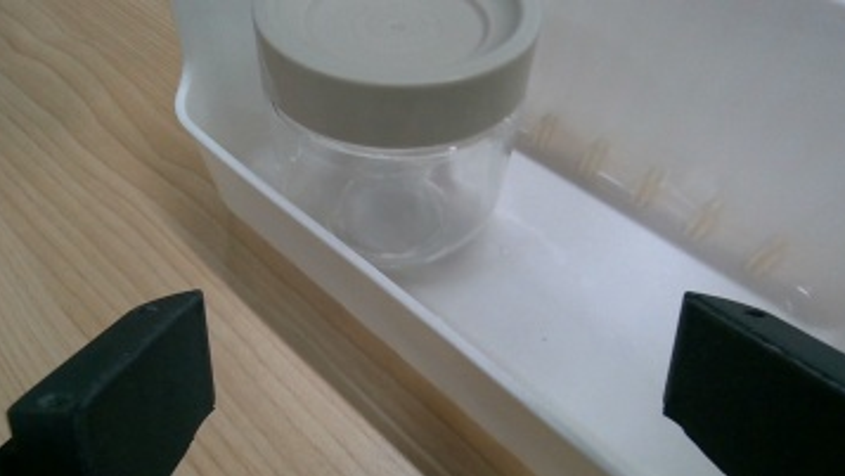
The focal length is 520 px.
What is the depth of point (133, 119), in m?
0.250
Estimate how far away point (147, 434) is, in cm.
7.3
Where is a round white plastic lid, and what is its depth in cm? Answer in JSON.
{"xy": [394, 74], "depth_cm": 12.4}
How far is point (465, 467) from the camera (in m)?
0.158
